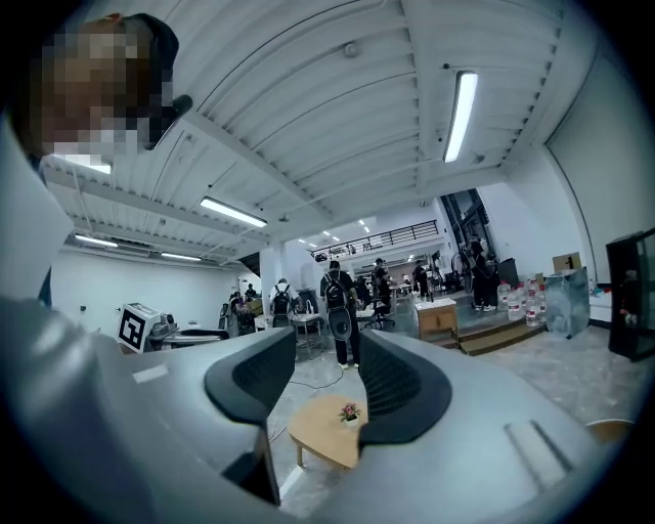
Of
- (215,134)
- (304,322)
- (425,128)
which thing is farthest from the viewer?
(304,322)

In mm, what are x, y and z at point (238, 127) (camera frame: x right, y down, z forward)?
(-898, -1313, 1164)

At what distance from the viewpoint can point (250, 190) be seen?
7.231 feet

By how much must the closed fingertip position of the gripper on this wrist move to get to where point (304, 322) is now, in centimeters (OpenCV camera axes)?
(-43.7, 120.7, 270.2)

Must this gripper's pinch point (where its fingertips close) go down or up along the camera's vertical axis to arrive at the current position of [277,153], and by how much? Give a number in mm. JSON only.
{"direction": "up", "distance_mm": 1310}

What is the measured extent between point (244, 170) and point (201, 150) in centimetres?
60.6

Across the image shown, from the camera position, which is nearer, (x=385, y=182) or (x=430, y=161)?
(x=430, y=161)

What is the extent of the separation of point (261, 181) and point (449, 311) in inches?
134.98

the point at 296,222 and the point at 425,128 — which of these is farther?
the point at 296,222

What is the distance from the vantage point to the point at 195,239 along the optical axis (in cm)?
350.9

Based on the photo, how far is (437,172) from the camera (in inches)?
86.89

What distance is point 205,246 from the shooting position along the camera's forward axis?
3.972 metres

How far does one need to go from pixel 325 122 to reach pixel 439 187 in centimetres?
241.2

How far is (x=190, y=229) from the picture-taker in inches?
115.94

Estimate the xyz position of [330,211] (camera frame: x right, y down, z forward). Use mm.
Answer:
(50, -988, 3267)

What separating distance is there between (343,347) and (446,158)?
300.4cm

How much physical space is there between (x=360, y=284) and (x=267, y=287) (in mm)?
2600

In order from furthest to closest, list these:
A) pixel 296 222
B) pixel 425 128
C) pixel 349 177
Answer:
pixel 296 222 > pixel 349 177 > pixel 425 128

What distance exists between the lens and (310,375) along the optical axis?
6.808 feet

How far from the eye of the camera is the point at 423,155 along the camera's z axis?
171.7 cm

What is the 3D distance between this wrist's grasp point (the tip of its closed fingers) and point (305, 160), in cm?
216.8

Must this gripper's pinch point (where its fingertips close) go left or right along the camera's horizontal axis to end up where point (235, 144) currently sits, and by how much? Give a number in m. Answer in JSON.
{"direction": "left", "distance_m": 0.965}

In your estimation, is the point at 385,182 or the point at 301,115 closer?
the point at 301,115

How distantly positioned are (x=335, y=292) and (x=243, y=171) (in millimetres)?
2101

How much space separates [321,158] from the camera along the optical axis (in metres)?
1.818

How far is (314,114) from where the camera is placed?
3.953ft

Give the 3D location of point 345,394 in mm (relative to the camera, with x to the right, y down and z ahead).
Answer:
(212, 1651, 1491)
